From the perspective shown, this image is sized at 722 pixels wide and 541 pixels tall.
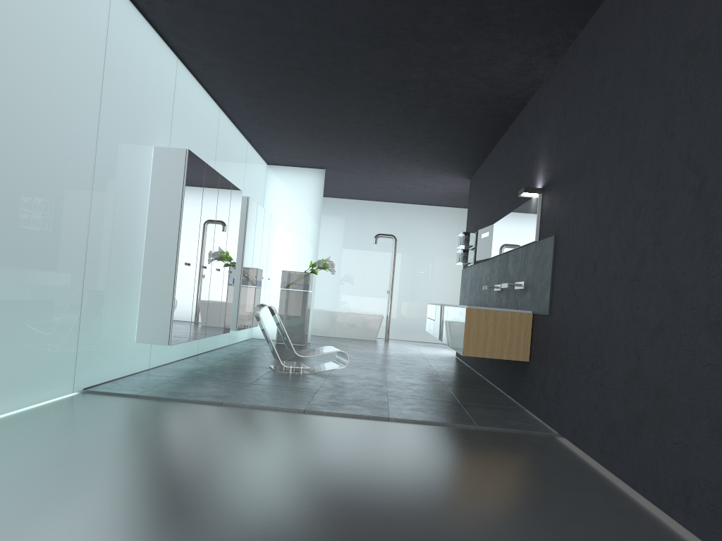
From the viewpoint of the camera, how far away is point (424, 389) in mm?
7808

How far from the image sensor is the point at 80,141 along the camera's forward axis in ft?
17.7

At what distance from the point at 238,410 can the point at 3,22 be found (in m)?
3.45

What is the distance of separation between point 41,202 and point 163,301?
2.30 metres

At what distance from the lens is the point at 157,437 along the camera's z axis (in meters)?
4.36

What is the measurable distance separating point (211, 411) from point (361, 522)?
8.80ft

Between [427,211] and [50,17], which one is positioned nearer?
[50,17]

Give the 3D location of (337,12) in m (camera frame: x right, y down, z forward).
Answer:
(-0.23, -2.61, 6.01)

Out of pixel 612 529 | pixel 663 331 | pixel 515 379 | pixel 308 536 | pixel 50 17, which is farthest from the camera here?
pixel 515 379

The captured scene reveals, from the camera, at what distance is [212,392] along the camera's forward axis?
628cm

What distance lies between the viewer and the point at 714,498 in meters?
3.03

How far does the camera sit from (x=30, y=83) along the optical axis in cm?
458

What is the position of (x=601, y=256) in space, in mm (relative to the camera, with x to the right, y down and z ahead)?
(1884, -214, 4891)

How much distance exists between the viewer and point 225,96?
899 centimetres

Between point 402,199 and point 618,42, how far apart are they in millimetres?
11858

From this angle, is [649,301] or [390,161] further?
[390,161]

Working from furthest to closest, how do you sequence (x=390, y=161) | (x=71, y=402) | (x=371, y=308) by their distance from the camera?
(x=371, y=308) > (x=390, y=161) > (x=71, y=402)

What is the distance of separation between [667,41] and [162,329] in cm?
552

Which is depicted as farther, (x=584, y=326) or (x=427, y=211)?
(x=427, y=211)

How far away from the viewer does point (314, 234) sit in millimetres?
13460

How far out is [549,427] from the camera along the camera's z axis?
590 centimetres

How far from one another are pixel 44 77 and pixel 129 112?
158 cm

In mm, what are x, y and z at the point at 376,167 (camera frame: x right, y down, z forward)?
(313, -2414, 12905)
